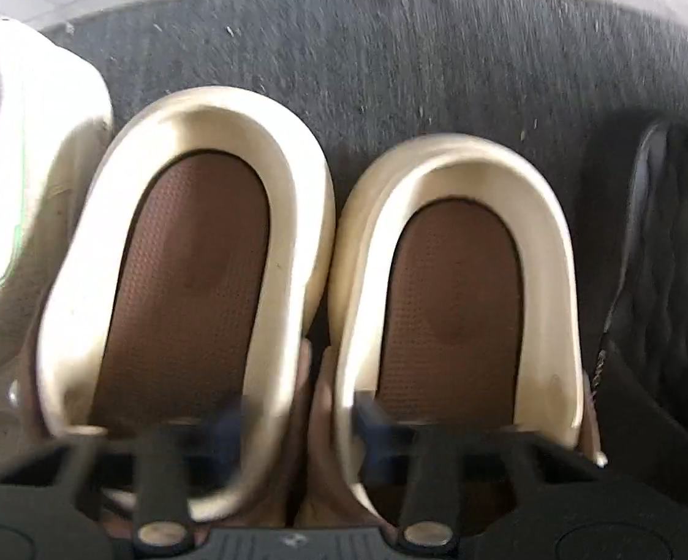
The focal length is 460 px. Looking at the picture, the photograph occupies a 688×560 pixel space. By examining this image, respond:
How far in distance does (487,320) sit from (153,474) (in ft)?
0.375

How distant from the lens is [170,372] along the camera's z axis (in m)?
0.132

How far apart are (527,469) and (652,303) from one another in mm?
159

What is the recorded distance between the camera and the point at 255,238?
14.6 cm

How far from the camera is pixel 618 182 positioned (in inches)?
7.43

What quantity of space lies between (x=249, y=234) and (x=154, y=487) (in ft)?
0.309

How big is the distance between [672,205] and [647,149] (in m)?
0.030

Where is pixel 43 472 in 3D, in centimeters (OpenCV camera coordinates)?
(-5.7, 3.6, 6.7)

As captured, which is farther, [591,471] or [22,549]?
[591,471]

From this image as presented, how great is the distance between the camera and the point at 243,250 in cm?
14.5

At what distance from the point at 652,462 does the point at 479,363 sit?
122 mm

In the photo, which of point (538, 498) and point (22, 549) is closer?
point (22, 549)

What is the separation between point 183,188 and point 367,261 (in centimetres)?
6.8

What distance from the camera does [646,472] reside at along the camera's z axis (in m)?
0.168

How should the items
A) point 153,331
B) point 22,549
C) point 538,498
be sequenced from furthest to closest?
point 153,331 → point 538,498 → point 22,549

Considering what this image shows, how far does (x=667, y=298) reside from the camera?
181 millimetres

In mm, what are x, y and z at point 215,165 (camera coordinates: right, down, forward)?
(-43, -40, 148)

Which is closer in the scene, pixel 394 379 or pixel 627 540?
pixel 627 540

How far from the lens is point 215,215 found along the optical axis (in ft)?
0.481

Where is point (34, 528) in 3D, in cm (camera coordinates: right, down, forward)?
(-4.4, 3.5, 4.7)

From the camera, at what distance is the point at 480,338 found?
0.146 metres

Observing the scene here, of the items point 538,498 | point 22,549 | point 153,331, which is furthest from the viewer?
point 153,331

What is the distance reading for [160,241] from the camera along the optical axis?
0.470 ft
